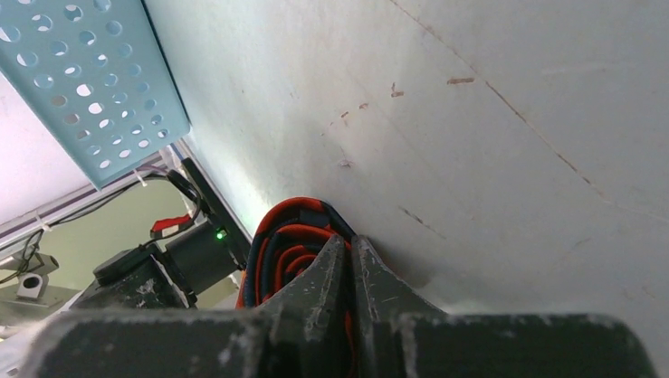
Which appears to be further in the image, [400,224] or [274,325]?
[400,224]

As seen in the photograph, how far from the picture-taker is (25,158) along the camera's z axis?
22.35 inches

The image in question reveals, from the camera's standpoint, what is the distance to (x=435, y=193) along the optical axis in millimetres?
96

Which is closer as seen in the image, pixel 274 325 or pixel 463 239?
pixel 274 325

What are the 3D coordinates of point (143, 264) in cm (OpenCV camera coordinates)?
(-17.5, 7.0, 36.3)

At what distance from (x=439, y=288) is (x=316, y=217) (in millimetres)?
58

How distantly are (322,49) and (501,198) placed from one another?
0.198ft

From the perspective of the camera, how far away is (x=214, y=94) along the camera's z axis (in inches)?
8.64

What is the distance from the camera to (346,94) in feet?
0.35

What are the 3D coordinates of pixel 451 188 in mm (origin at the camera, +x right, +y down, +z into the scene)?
(27, 0, 90)

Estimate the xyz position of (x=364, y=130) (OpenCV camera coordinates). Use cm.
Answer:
(0.8, -1.6, 10.8)

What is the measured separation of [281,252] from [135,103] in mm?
192

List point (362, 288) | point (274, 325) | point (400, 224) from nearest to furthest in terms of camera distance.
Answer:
1. point (274, 325)
2. point (362, 288)
3. point (400, 224)

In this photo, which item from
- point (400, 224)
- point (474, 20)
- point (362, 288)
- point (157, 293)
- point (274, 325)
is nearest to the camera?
point (274, 325)

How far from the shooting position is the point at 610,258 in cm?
6.4

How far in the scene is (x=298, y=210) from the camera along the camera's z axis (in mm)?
160

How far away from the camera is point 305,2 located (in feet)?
0.33

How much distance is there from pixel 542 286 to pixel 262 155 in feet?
0.50

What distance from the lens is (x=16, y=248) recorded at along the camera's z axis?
656 millimetres

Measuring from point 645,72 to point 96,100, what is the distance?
285mm

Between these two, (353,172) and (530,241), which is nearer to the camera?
(530,241)

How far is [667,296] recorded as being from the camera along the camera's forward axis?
0.06 meters

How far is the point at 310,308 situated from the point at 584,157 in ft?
0.18
